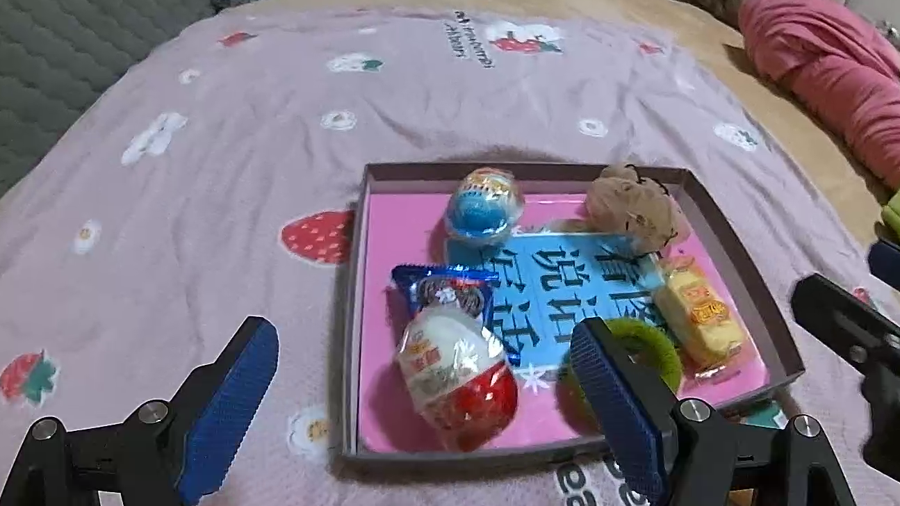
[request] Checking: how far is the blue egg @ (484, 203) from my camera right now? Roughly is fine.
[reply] ~0.29m
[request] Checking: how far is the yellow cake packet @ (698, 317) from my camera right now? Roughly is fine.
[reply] ~0.24m
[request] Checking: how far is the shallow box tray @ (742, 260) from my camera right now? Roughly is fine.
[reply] ~0.28m
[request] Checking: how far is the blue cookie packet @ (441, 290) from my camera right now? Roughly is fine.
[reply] ~0.26m
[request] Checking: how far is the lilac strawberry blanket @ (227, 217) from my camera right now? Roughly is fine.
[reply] ~0.32m
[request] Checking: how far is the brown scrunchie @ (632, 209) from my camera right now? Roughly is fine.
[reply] ~0.29m
